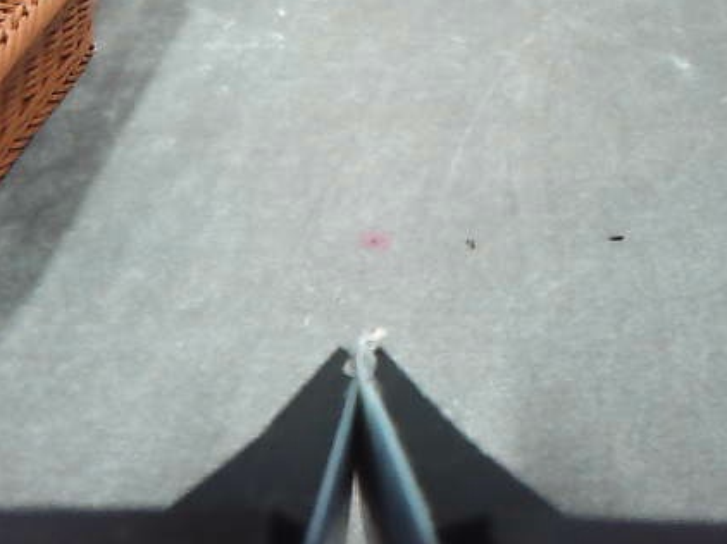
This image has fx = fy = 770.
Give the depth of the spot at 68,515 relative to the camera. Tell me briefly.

The camera sees the spot at 68,515 at a depth of 5.8 cm.

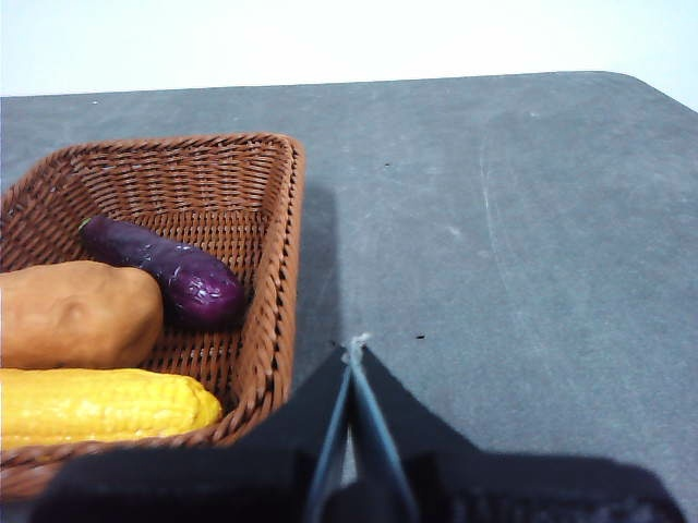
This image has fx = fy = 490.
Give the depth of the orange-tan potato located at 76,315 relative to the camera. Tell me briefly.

The camera sees the orange-tan potato located at 76,315 at a depth of 22.2 cm.

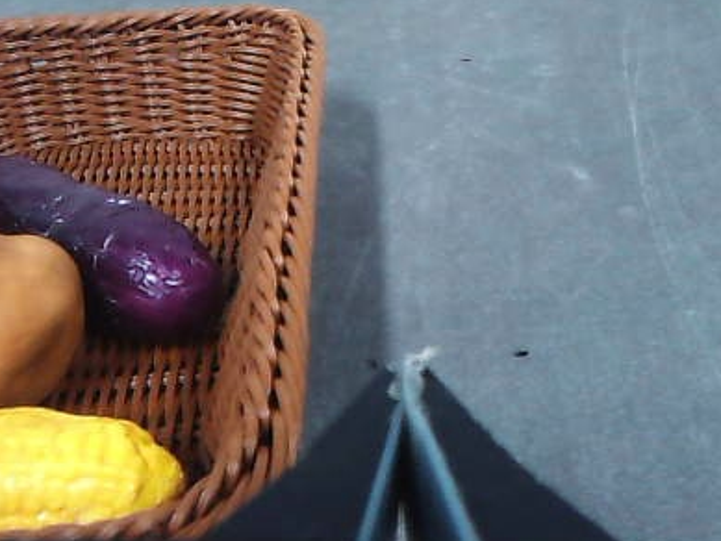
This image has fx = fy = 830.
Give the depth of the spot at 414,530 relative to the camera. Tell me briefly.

The camera sees the spot at 414,530 at a depth of 11.5 cm.

